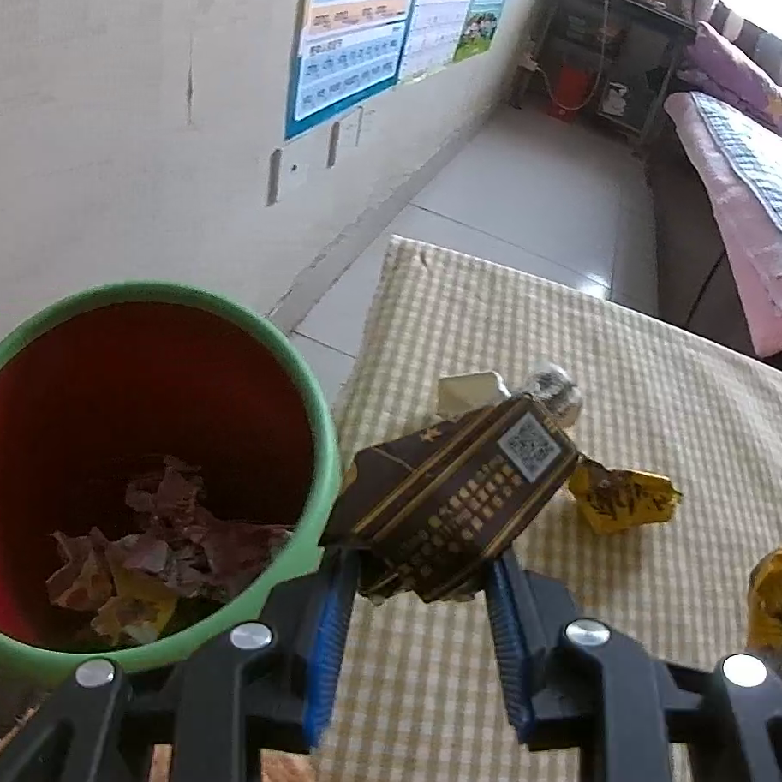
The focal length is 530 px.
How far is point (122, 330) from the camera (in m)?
0.31
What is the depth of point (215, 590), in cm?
31.6
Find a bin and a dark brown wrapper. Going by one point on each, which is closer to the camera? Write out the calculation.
Bin: at (302, 414), depth: about 29.0 cm
Dark brown wrapper: at (461, 504), depth: about 10.5 cm
Depths: 10.5 < 29.0
Closer: dark brown wrapper
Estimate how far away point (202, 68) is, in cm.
41.6
